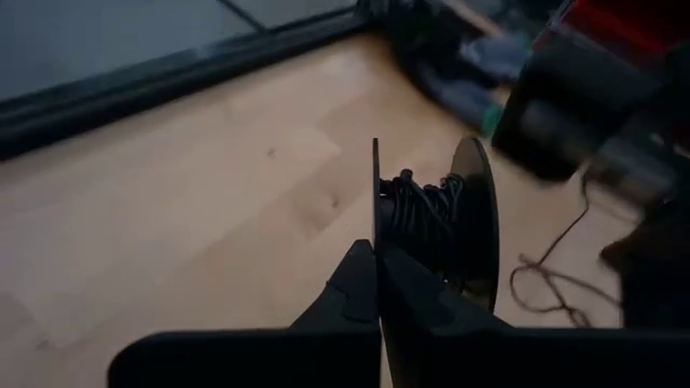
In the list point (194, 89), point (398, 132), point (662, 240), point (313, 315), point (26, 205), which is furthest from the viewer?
point (398, 132)

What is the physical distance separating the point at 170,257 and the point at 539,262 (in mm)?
301

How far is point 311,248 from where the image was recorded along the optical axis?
0.250 m

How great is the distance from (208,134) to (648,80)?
0.273 metres

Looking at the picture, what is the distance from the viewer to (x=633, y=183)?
11.3 centimetres

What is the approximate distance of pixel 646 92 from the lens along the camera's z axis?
0.089 metres

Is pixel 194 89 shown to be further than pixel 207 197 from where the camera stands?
Yes

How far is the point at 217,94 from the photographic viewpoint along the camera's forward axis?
1.034 feet

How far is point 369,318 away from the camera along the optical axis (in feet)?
0.202

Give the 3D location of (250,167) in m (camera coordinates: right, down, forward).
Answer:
(-0.077, -0.023, 0.277)

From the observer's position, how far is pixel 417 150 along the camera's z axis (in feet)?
1.176

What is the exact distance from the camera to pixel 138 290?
0.646 ft

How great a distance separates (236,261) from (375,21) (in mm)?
392

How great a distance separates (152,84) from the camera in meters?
0.274

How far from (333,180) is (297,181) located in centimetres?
3.2

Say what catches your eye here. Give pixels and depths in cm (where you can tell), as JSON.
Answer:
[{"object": "small spool", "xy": [437, 221], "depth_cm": 12.8}, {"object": "black cord", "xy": [415, 217]}]

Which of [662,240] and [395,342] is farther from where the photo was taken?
[662,240]

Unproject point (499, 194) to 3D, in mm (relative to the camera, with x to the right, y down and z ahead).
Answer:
(156, -3, 356)
